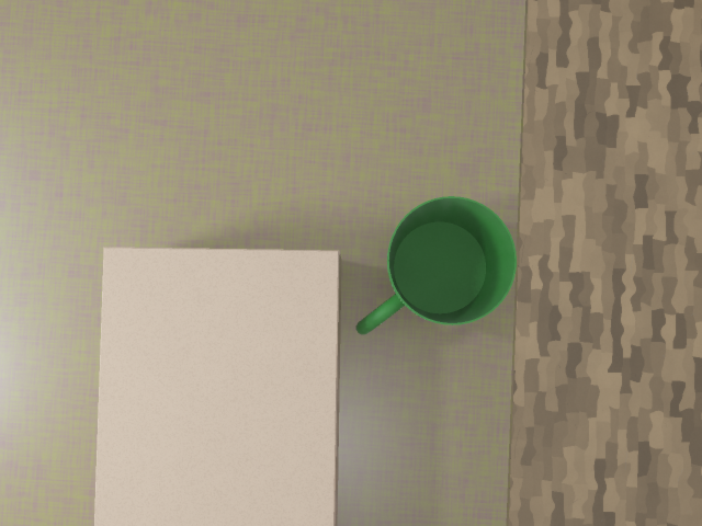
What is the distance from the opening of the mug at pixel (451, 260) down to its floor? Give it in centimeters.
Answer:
Approx. 7.8 cm.
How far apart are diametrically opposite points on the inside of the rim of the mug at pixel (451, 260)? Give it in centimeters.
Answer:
Approx. 8.1 cm.
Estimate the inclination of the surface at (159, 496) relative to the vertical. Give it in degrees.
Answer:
Approx. 90°.
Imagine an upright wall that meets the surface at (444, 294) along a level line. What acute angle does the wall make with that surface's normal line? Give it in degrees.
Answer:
Approx. 0°.
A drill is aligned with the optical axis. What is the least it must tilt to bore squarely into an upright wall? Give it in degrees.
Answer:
Approx. 86°.
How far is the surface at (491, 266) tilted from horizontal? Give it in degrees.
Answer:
Approx. 83°.
